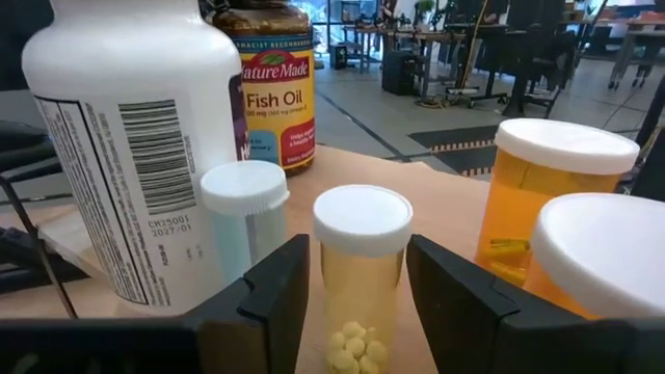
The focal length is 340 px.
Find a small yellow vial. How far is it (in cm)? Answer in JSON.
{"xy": [559, 157], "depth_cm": 11.3}
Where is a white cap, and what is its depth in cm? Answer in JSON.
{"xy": [364, 213], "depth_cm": 9.3}
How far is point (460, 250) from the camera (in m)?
0.171
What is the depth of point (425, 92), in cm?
447.8
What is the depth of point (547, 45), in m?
3.580
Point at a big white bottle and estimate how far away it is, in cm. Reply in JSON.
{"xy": [132, 68], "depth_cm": 9.3}
